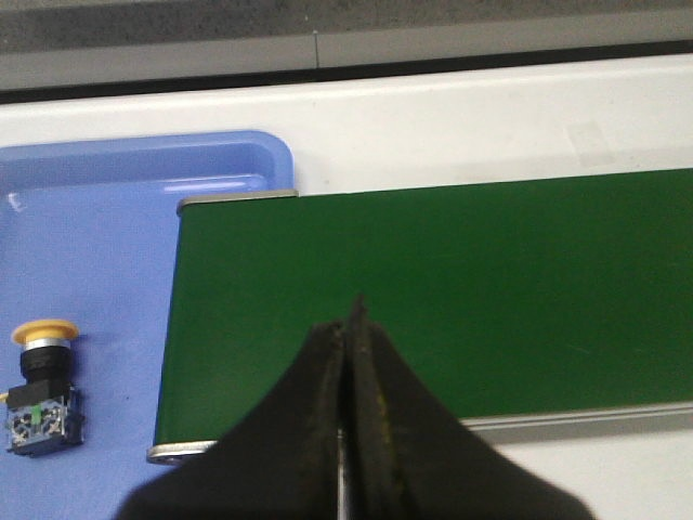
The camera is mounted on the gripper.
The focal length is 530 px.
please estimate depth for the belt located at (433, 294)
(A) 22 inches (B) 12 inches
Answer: B
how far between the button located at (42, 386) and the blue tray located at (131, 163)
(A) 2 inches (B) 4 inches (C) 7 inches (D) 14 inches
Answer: C
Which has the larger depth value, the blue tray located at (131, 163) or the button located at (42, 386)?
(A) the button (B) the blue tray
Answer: B
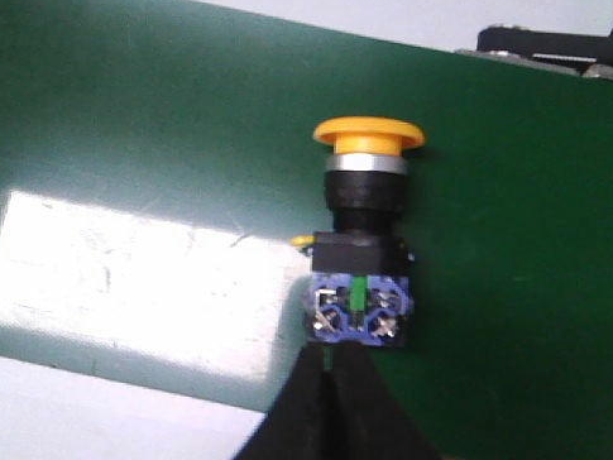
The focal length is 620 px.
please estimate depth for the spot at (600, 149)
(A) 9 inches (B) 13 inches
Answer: A
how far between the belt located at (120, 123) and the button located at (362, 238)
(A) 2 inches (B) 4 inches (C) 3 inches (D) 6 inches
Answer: B
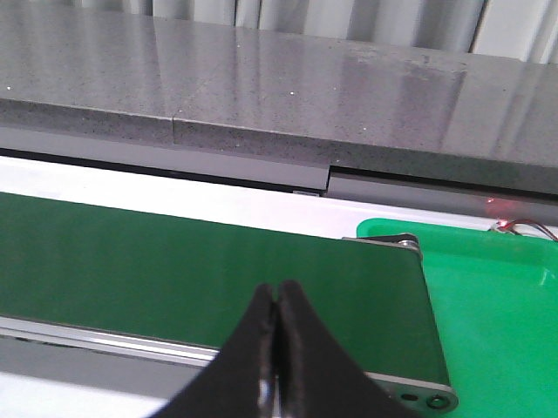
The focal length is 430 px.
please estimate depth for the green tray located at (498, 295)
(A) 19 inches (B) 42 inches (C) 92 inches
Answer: A
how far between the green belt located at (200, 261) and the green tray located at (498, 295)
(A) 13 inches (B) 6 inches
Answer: A
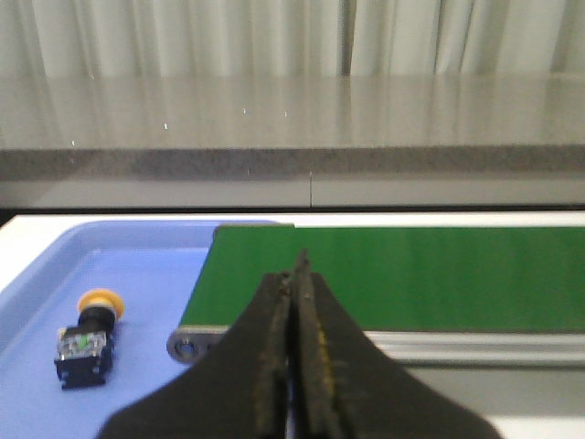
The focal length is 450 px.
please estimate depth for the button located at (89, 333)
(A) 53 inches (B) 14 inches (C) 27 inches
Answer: B
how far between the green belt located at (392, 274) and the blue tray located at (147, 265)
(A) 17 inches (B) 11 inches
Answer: B
